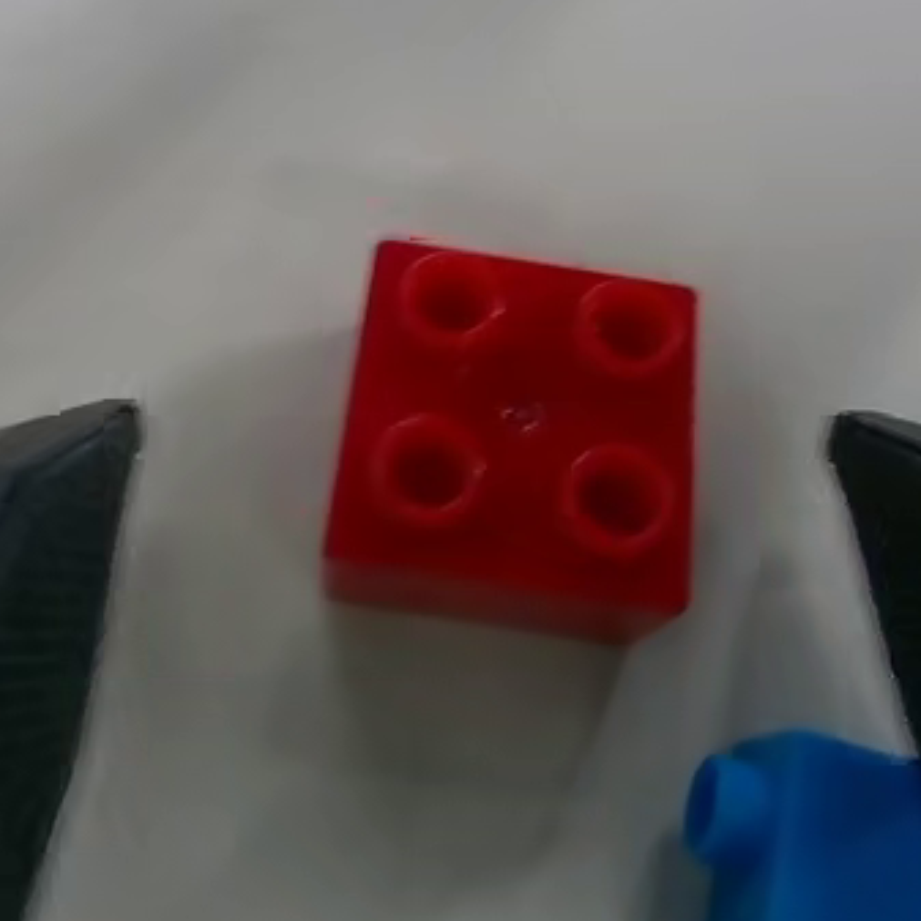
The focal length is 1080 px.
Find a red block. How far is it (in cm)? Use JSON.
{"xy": [515, 433], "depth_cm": 9.4}
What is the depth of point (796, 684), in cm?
10.6
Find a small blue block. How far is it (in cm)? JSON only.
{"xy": [821, 875], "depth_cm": 8.5}
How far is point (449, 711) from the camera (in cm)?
10.4
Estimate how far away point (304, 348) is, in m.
0.12
